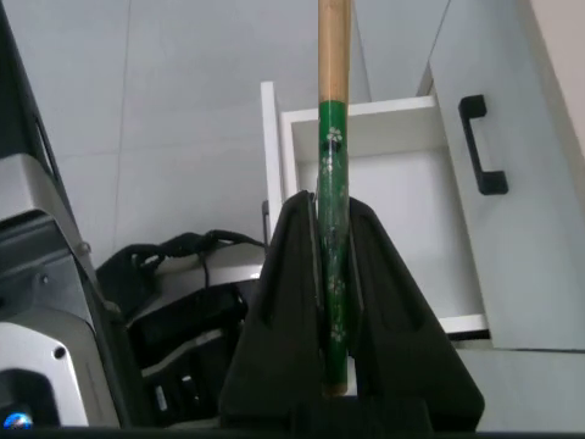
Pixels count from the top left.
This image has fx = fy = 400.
[request] Find the distance between the surface at <400, 33> and the surface at <250, 205>.
[A] 627 mm
[B] 1198 mm
[reply] [A] 627 mm
[request] Depth check: is the surface at <400, 33> in front of the surface at <250, 205> from the camera's point of view?
[A] Yes
[B] No
[reply] [A] Yes
[request] Quick one: depth of the surface at <38, 33>?
[A] 730 mm
[B] 1426 mm
[reply] [B] 1426 mm
[request] Determine whether the surface at <529, 181> or the surface at <432, 282> is closer to the camera.
[A] the surface at <529, 181>
[B] the surface at <432, 282>
[reply] [A] the surface at <529, 181>
[request] Which is at less depth: the surface at <183, 201> or the surface at <561, 128>?
[A] the surface at <183, 201>
[B] the surface at <561, 128>
[reply] [B] the surface at <561, 128>
